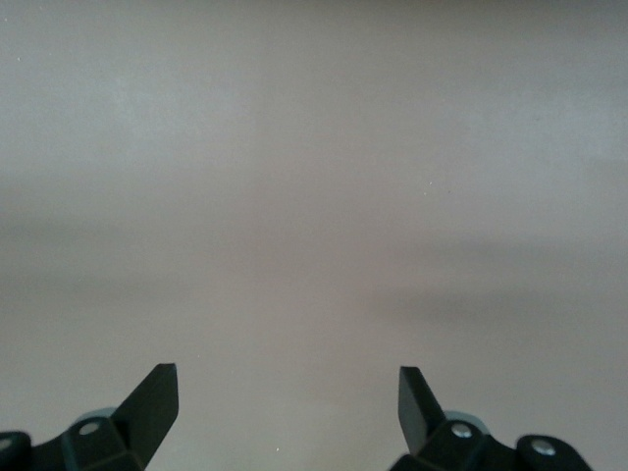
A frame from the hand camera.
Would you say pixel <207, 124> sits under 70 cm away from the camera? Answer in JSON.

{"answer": true}

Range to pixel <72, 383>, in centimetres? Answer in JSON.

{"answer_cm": 60.6}

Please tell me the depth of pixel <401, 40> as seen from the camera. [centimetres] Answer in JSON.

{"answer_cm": 50.0}

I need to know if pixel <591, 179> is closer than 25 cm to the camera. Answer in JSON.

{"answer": false}

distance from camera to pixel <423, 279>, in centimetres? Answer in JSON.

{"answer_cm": 56.0}

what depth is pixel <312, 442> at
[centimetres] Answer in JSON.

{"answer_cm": 61.6}

